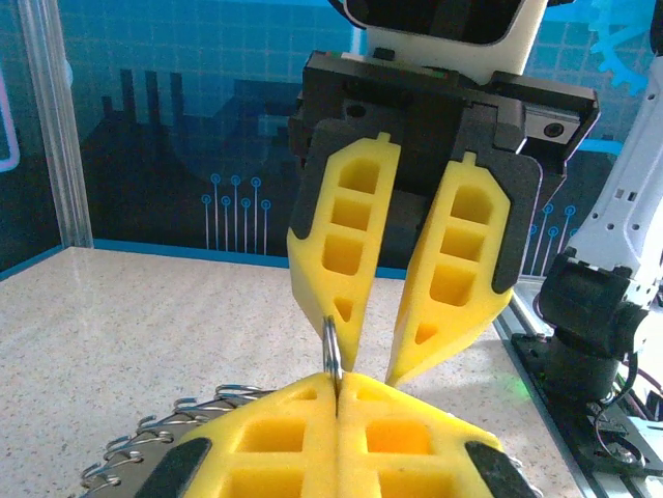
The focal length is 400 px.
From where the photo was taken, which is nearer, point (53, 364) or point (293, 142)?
point (293, 142)

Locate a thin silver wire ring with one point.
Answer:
(332, 352)

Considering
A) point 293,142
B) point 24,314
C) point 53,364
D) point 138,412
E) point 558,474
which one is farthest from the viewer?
point 24,314

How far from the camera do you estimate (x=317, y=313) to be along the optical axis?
0.365 ft

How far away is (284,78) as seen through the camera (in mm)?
642

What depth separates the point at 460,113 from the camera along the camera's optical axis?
124mm

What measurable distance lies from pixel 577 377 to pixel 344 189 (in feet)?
1.293

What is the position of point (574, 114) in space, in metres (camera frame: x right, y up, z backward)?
(0.079, 0.043, -0.129)

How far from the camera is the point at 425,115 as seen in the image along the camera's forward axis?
12.7cm

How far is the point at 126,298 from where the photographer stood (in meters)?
0.555

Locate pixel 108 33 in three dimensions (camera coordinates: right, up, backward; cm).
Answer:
(-35.9, 34.5, -64.2)

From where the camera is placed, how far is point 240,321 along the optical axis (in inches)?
20.49

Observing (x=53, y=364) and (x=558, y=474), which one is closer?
(x=558, y=474)

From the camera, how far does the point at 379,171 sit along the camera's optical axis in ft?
0.382

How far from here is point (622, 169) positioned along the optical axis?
14.00 inches

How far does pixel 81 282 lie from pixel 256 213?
0.294 meters

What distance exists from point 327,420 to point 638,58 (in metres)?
0.753

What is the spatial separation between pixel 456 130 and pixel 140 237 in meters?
0.756
